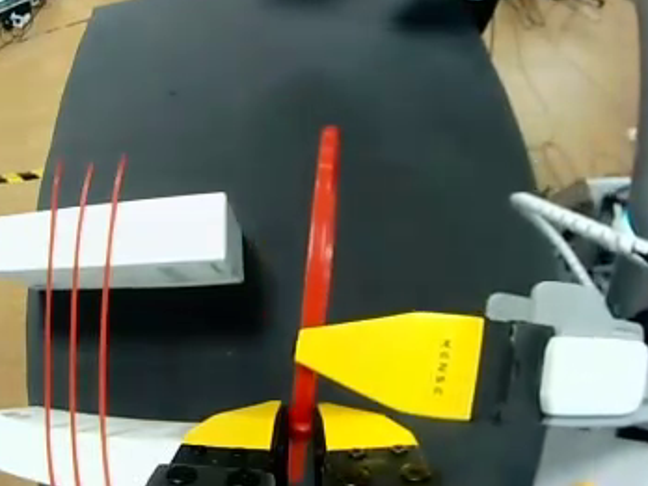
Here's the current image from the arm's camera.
### Please determine how far apart point (490, 32) and the white boxes at (120, 243) are.
1943 millimeters

### Could you estimate how far the white boxes at (120, 243) is from the camera?
325 millimeters

### What's the distance to point (567, 371) from the camera position?
82 millimeters

### Would you say point (218, 108) lies more than 1000 millimeters from where the camera is? Answer yes or no.
No

### I want to know how far point (79, 442) is from the camera.
268 millimeters

